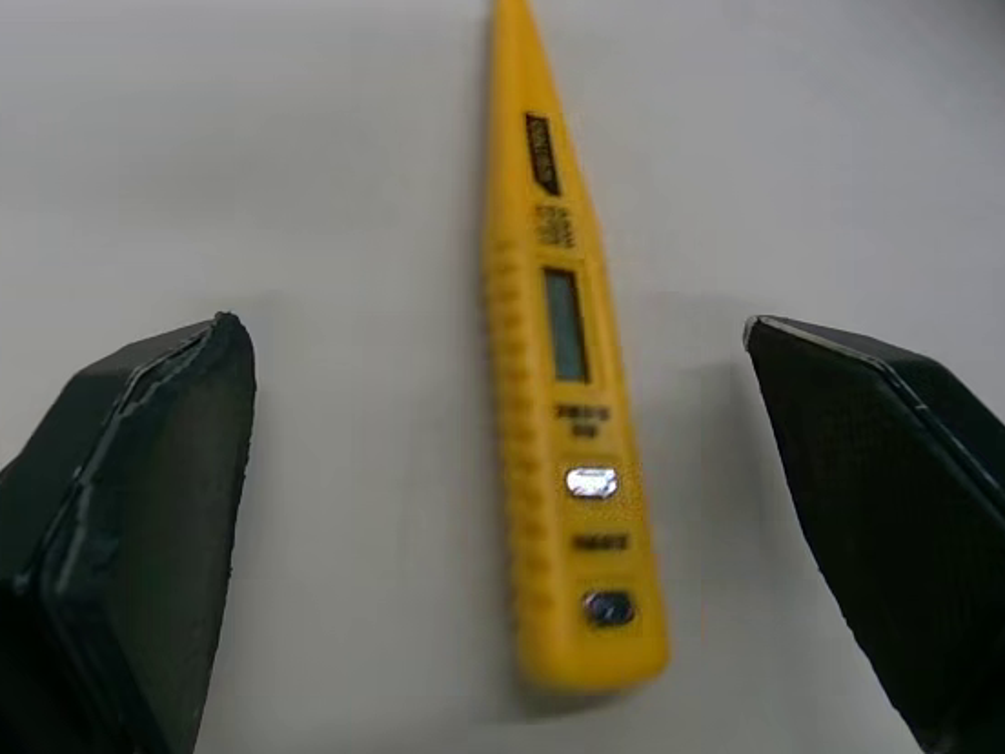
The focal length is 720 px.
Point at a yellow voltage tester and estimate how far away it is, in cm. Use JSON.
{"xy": [590, 621], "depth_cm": 8.3}
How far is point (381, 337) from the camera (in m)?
0.112
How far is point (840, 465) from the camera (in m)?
0.076
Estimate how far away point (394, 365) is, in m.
0.110
